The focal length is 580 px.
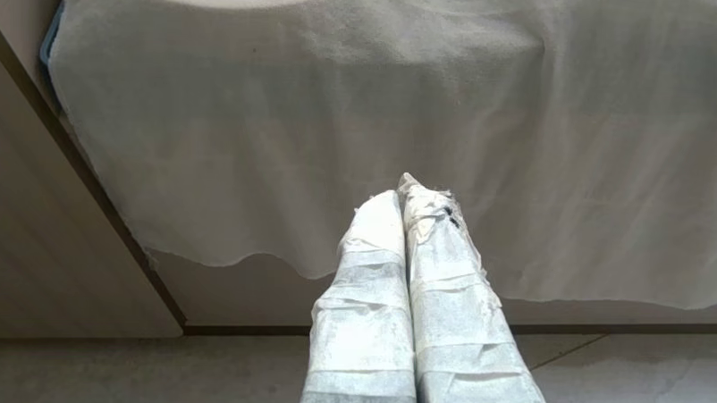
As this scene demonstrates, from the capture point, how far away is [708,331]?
2.358ft

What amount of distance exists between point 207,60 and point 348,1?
95mm

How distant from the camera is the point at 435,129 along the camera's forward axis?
39.4 cm

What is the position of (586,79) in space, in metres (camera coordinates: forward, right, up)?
(0.375, 0.148, 0.078)

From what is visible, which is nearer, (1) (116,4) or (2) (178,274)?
(1) (116,4)

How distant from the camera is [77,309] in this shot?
24.34 inches

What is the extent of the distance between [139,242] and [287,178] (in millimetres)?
172

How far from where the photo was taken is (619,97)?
1.257ft

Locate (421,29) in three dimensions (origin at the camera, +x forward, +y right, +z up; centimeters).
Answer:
(37.1, 4.0, 10.9)

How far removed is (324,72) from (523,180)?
6.71 inches

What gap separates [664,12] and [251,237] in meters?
0.349

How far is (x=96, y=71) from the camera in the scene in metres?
0.370

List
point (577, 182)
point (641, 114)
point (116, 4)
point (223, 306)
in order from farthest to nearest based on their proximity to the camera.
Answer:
point (223, 306) > point (577, 182) > point (641, 114) > point (116, 4)

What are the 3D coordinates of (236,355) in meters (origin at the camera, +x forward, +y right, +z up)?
(0.715, -0.155, -0.196)

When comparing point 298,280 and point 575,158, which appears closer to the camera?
point 575,158

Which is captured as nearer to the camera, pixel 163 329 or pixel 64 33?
pixel 64 33

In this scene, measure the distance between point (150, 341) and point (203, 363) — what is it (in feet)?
0.257

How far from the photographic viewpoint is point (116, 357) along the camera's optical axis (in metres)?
0.715

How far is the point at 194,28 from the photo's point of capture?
1.157 ft

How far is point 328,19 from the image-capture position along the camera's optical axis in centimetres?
35.6

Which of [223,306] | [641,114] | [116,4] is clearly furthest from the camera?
[223,306]

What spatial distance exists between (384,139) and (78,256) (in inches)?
12.42

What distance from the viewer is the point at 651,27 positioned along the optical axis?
358 mm
